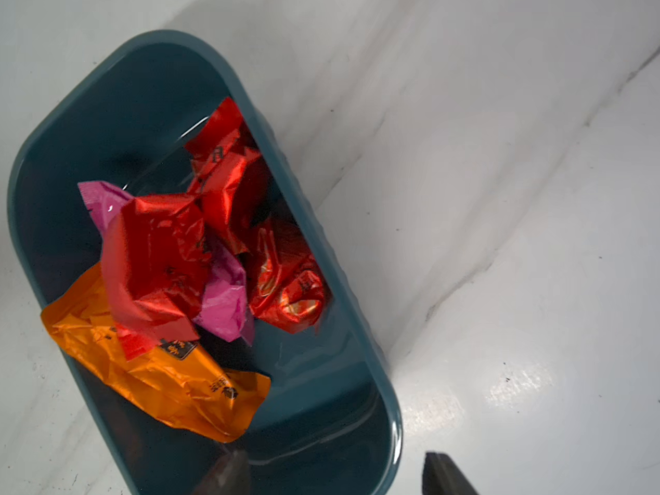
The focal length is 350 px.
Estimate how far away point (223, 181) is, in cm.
17.4
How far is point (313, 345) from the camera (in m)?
0.23
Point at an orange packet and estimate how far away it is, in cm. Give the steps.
Location: (201, 398)
Endpoints: (60, 297), (249, 423)
Size in pixels = sqrt((249 - 60)^2 + (423 - 297)^2) = 227 px
True size: about 12.4 cm
Distance = focal length * true size / size in pixels = 350 * 12.4 / 227 = 19.1 cm
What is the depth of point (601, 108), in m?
0.18
